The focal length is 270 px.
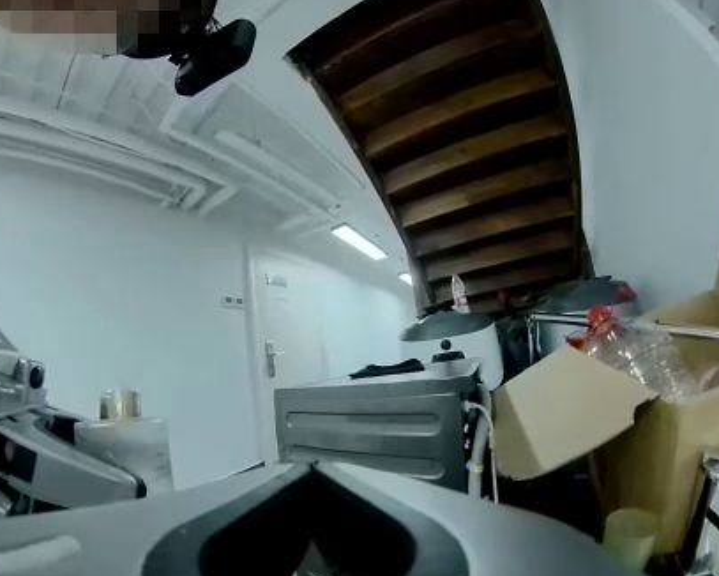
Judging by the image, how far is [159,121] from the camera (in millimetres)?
1375

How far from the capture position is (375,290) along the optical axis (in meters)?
4.598

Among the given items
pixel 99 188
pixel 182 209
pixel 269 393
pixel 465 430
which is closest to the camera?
pixel 465 430

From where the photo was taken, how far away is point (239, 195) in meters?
2.331

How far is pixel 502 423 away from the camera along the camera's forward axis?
1.588ft

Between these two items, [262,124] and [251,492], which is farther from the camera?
[262,124]

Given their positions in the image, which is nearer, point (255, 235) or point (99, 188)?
point (99, 188)

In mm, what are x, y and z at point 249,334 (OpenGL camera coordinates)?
(-946, -396, -2155)

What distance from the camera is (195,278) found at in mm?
1827

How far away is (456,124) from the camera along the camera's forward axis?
1460 mm

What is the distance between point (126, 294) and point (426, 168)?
2.086 meters

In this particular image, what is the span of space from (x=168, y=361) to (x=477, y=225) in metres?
2.382

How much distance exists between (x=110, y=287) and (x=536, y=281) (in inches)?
122.98

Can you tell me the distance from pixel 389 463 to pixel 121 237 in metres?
2.019

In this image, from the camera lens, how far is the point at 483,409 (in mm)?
499

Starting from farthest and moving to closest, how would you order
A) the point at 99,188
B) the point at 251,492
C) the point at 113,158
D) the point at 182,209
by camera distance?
the point at 182,209
the point at 99,188
the point at 113,158
the point at 251,492

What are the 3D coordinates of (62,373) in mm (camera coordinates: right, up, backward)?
(-1615, -416, -871)

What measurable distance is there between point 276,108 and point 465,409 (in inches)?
68.95

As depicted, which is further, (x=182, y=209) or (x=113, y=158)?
(x=182, y=209)

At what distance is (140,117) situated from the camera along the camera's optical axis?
129.0cm

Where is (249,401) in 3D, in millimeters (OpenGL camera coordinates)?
(-901, -946, -1961)

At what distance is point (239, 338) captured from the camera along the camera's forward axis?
2.048 m

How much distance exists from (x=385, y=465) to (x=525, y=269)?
7.103 feet
